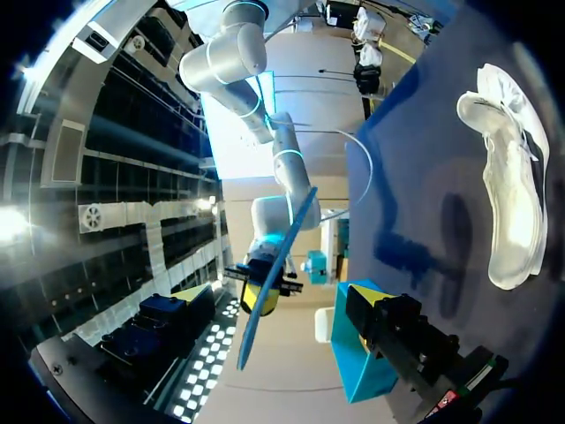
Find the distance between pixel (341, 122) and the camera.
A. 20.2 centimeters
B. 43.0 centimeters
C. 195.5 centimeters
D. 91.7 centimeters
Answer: C. 195.5 centimeters
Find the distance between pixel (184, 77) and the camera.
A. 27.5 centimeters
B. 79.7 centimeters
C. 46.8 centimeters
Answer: A. 27.5 centimeters
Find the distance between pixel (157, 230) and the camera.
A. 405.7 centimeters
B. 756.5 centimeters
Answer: A. 405.7 centimeters
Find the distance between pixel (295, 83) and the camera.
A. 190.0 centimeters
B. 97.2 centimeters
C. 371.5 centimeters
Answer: A. 190.0 centimeters
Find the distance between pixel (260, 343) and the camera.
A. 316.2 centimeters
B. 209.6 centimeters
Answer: B. 209.6 centimeters
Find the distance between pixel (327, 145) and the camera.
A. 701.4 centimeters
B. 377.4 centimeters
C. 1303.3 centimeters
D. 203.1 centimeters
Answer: D. 203.1 centimeters
